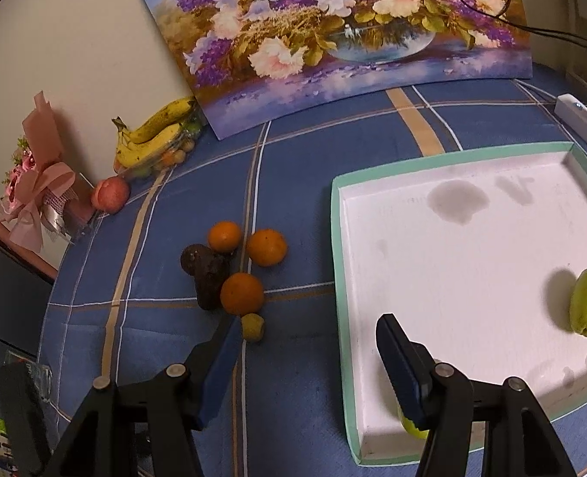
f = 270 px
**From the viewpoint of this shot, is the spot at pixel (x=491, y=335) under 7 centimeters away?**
no

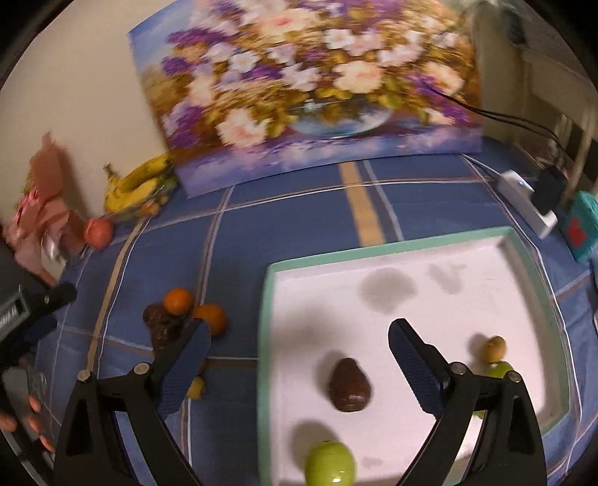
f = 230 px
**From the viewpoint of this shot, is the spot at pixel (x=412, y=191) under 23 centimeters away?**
no

